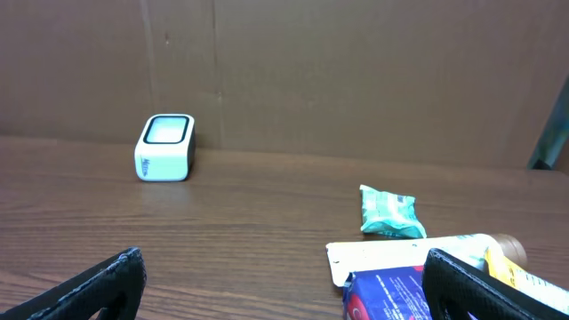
How far is the fingertip position from the packet at x=388, y=208? Answer in a sentence.
The separation between the fingertips and the packet at x=388, y=208 measures 359 mm.
